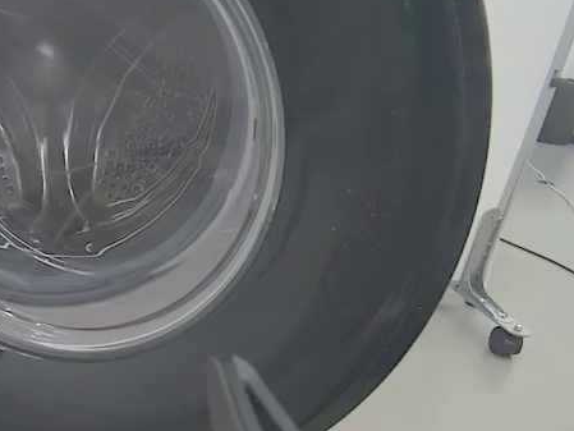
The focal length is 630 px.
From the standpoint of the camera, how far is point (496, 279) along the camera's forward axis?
1.593 m

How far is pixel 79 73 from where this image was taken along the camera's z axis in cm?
46.3

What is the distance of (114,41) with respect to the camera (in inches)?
17.94

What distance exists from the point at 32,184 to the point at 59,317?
111 mm

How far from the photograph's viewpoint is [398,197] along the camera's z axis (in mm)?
339

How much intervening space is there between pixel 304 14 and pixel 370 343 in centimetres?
17.3

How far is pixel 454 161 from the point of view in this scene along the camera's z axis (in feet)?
1.060

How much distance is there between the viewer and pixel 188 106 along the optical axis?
0.481 m

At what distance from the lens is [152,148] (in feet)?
1.625

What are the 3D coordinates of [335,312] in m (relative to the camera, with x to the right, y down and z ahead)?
(0.026, 0.054, 0.366)

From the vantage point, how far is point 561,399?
115.1cm

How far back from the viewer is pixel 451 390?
43.14 inches

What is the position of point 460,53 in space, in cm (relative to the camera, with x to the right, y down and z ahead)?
(7.1, -6.9, 30.9)

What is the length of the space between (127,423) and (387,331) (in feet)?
0.594

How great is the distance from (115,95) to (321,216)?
20.7cm

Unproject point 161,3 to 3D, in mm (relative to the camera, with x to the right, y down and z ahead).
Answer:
(-85, -147, 442)
